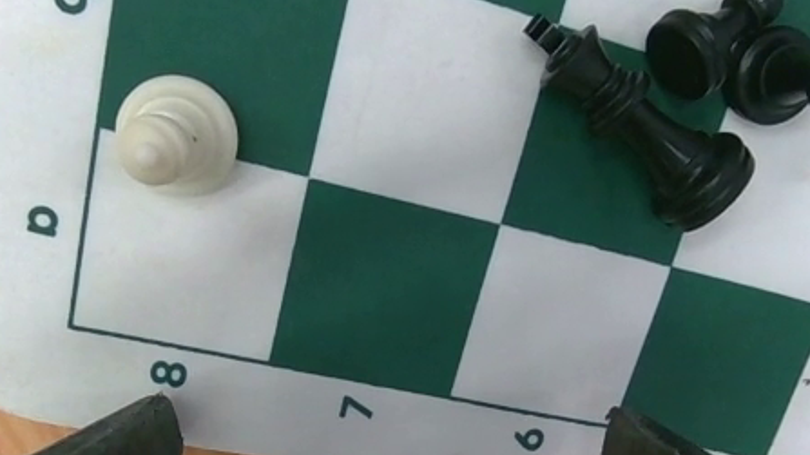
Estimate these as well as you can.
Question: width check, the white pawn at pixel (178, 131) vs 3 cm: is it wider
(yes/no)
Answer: no

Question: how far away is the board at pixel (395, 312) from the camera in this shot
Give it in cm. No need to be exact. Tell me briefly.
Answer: The board at pixel (395, 312) lies at roughly 15 cm from the camera.

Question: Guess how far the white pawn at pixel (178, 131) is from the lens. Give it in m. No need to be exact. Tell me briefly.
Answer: From the viewpoint of this photo, the white pawn at pixel (178, 131) is 0.13 m away.

